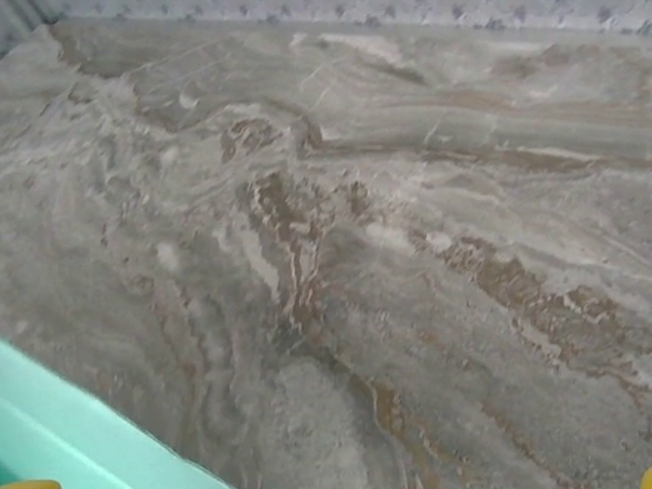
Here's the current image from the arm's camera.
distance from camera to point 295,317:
0.338 meters
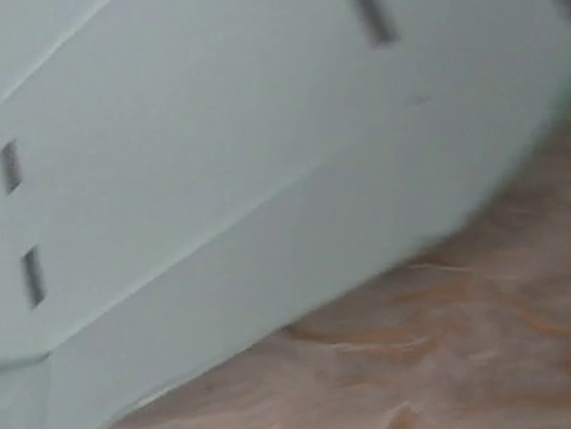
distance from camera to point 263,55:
0.207 meters
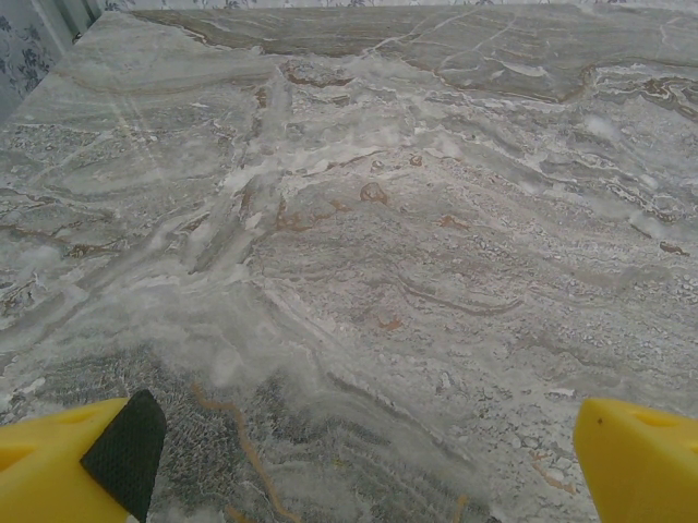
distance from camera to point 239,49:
0.317 meters
